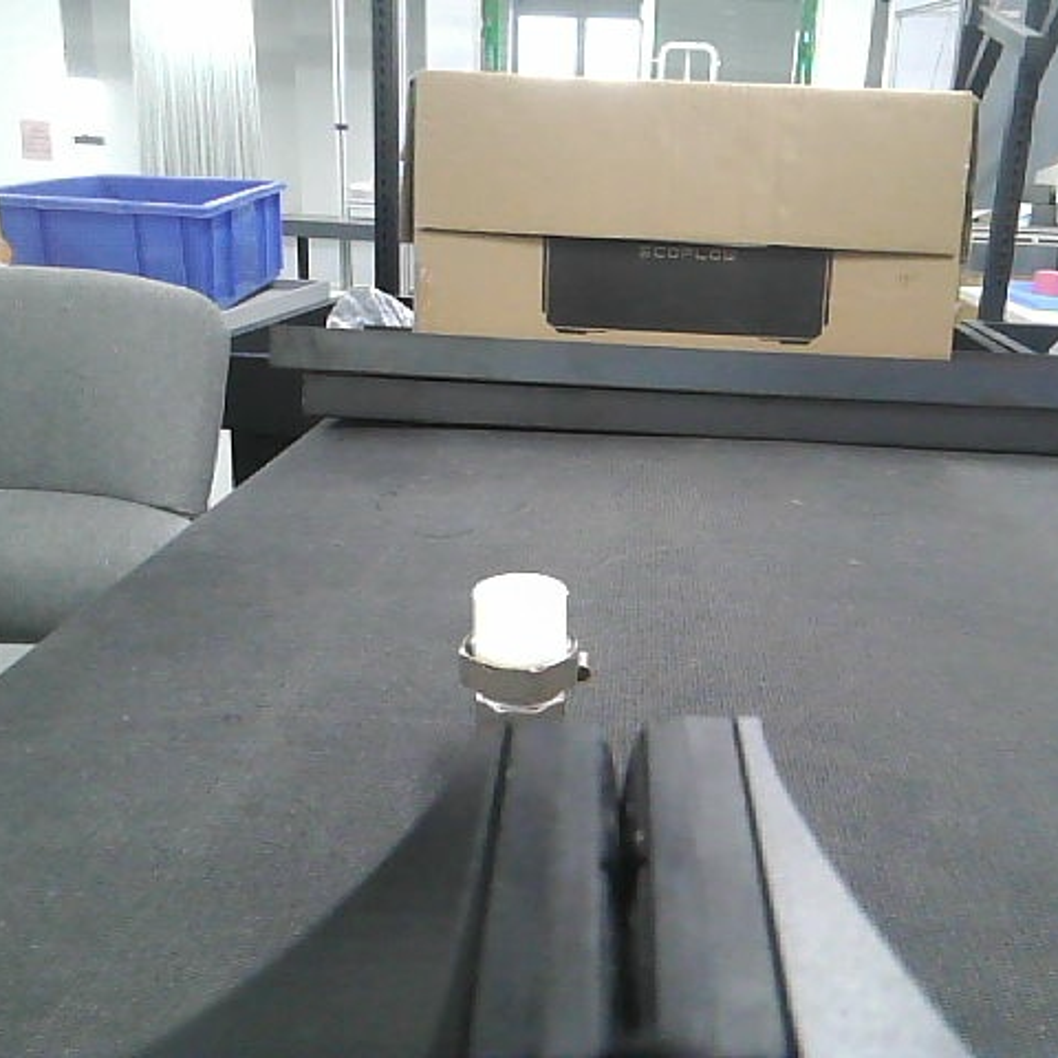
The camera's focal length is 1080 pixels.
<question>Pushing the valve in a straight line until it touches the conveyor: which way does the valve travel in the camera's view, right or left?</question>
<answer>right</answer>
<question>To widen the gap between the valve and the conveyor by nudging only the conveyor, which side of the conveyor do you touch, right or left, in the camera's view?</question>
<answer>left</answer>
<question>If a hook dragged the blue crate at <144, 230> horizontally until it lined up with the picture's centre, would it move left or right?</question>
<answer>right</answer>
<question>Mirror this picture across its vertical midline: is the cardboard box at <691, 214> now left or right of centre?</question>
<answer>left</answer>
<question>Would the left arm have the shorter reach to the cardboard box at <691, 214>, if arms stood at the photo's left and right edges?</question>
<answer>no</answer>
